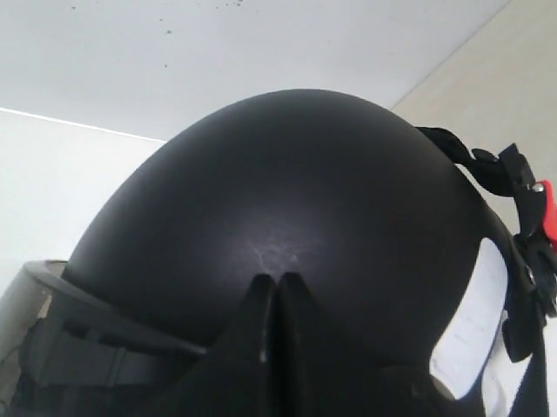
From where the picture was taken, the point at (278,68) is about 69.1 centimeters away.
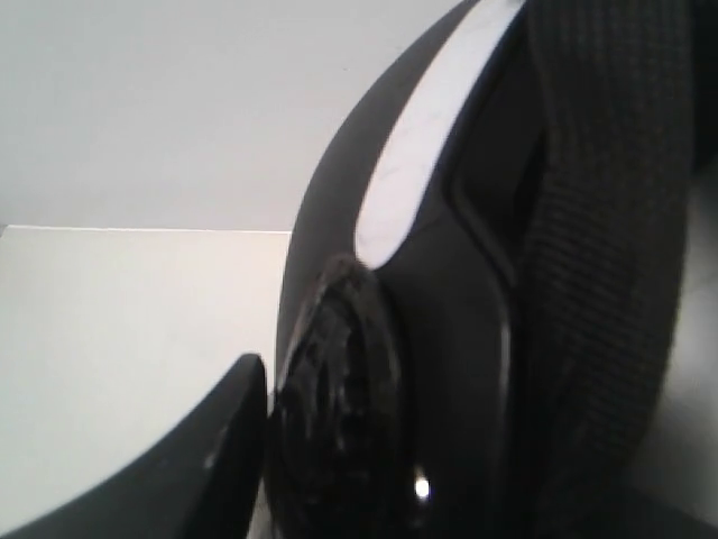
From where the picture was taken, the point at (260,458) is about 9.5 centimeters away.
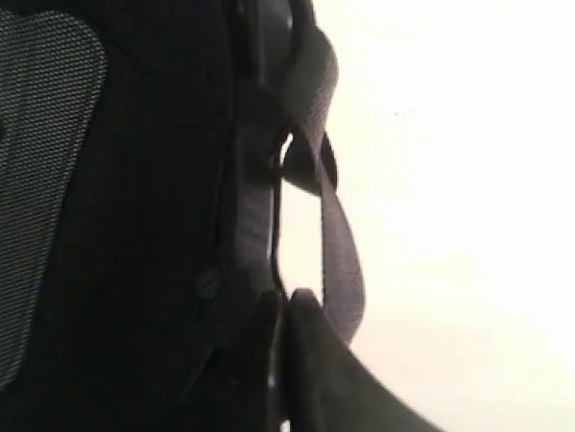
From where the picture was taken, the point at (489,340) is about 34.0 centimeters away.
